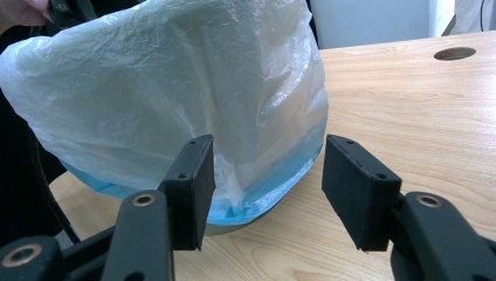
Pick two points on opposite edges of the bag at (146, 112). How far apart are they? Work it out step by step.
Actual size ≈ 22.8 cm
Endpoints: (18, 112), (326, 112)
Size in pixels = 326 − 18 = 308 px
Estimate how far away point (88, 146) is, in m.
0.17
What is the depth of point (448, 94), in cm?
30.9
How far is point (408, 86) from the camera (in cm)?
35.6
